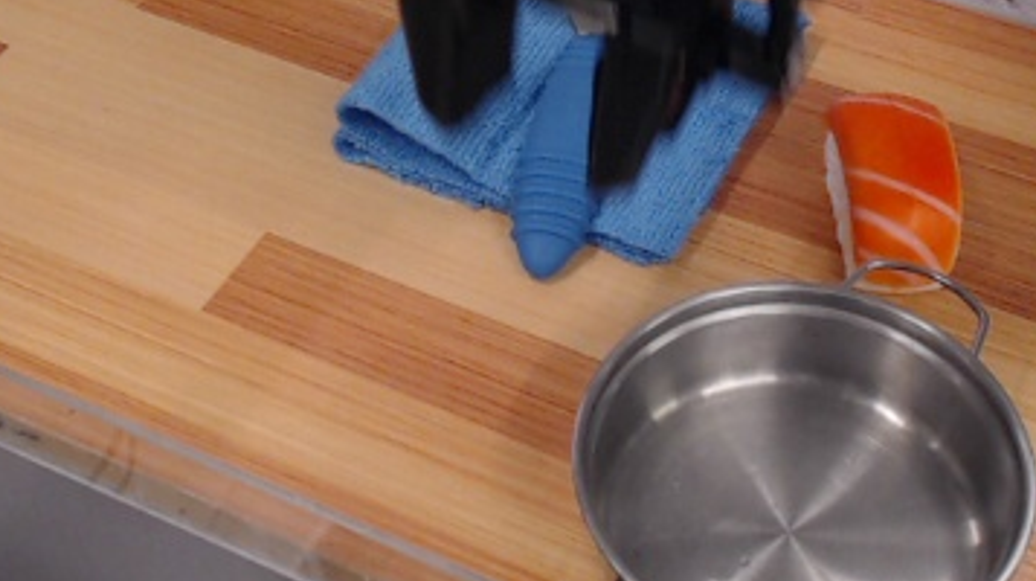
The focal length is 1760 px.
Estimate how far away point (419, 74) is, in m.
0.378
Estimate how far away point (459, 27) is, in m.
0.368
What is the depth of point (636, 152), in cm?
36.0
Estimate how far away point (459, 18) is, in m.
0.367
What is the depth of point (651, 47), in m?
0.341
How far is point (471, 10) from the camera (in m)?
0.371
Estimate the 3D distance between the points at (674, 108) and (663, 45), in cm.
1.5
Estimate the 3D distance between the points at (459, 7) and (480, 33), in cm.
1.7
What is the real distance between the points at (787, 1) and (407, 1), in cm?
8.1
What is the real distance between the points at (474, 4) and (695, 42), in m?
0.056
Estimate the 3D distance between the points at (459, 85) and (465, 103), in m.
0.008
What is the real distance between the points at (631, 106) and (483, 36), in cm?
4.6
